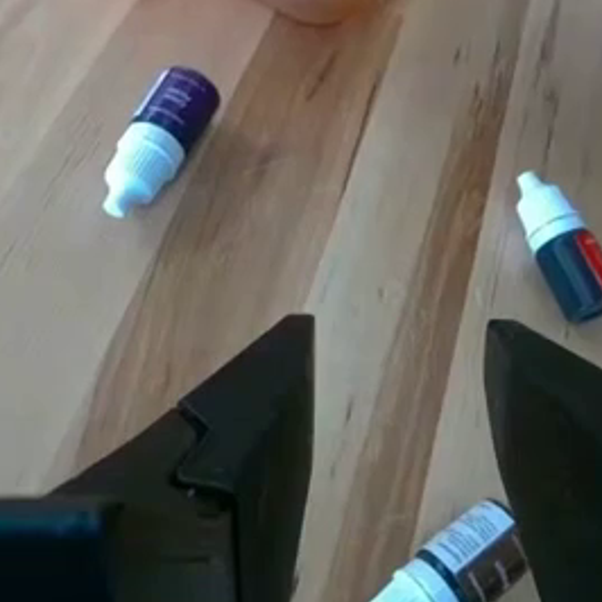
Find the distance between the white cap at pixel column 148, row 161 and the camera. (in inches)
7.9 inches, roughly.
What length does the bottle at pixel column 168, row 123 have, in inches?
My estimate is 2.0 inches.
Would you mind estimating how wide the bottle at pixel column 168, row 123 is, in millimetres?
Maybe 17 millimetres.
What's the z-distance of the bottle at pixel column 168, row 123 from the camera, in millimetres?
The depth is 206 millimetres.
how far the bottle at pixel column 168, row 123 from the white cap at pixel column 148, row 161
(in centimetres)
About 1.4 centimetres apart.
